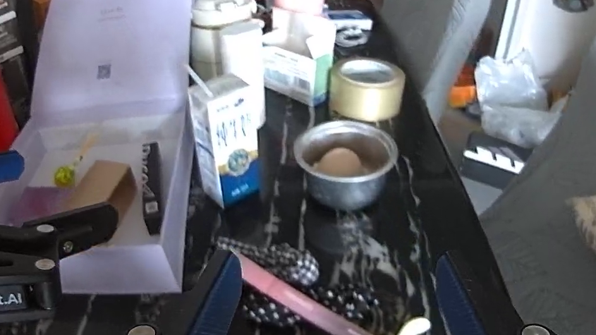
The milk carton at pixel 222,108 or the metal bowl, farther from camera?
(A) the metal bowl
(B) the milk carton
A
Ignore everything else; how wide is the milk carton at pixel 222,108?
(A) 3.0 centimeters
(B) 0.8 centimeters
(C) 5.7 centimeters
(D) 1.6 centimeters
C
